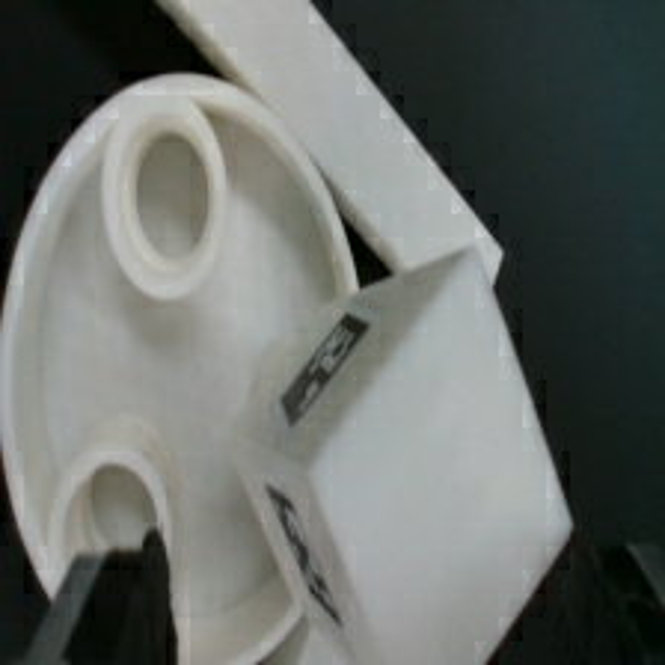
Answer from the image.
Answer this for the image: the seat at (x=120, y=357) closer to the camera than the leg at (x=431, y=446)?
=> no
Range to the spot at pixel (x=411, y=479)? Answer in mm.
=> roughly 79 millimeters
How long would a straight line from the leg at (x=431, y=446) to the spot at pixel (x=411, y=479) be? Answer in mm.
=> roughly 5 millimeters
Camera-to-spot at pixel (x=342, y=200) range? Answer in mm.
=> roughly 143 millimeters
More than 70 millimeters between the camera and the spot at pixel (x=28, y=31)?
=> yes
The spot at pixel (x=381, y=34) is less than 76 millimeters from camera, true?
=> no
Estimate how far from the lens the spot at pixel (x=345, y=473) is. Answer in mm.
=> roughly 77 millimeters
I'd like to know the distance between the spot at pixel (x=345, y=473) and the seat at (x=120, y=357). Answer in mm.
=> roughly 104 millimeters
